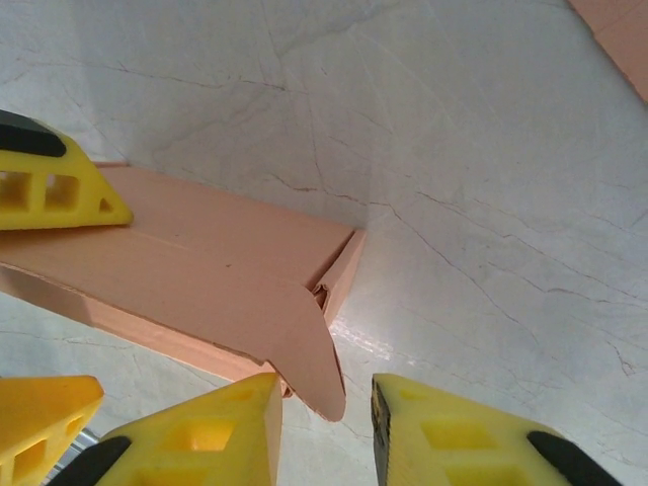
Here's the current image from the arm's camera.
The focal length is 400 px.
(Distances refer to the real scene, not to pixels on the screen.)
A straight line from the spot at pixel (x=357, y=26) to the spot at pixel (x=597, y=56) would be 11 centimetres long.
The spot at pixel (x=577, y=227) has a depth from the camera of 19 centimetres.
From where the picture was taken, the spot at pixel (x=597, y=56) is about 17 centimetres away.
Between the spot at pixel (x=380, y=410) and the spot at pixel (x=523, y=318), the nearer to the camera turns out to be the spot at pixel (x=380, y=410).
The spot at pixel (x=22, y=177) sits 10 centimetres from the camera.
The spot at pixel (x=537, y=412) is at a depth of 21 centimetres.
The camera is separated from the spot at pixel (x=357, y=26) by 19 centimetres.
